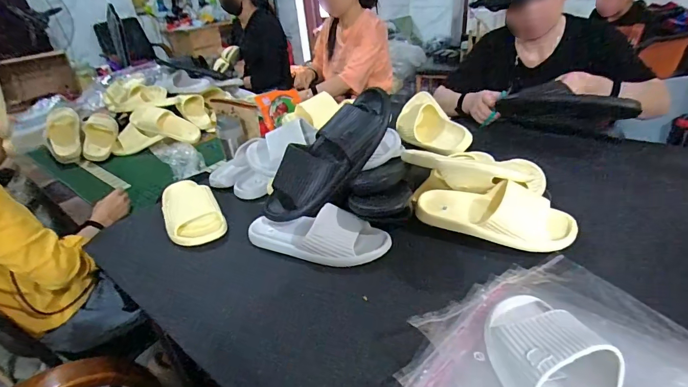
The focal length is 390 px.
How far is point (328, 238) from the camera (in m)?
0.651
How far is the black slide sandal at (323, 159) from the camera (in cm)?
74.7
